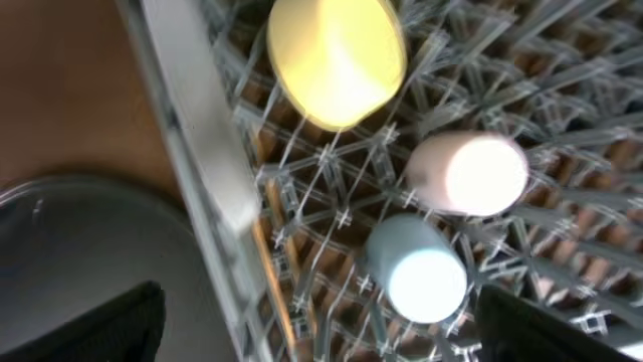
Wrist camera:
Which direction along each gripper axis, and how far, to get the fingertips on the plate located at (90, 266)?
25.8 centimetres to the left; 16.8 centimetres down; 21.6 centimetres forward
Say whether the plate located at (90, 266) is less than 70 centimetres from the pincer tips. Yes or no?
yes
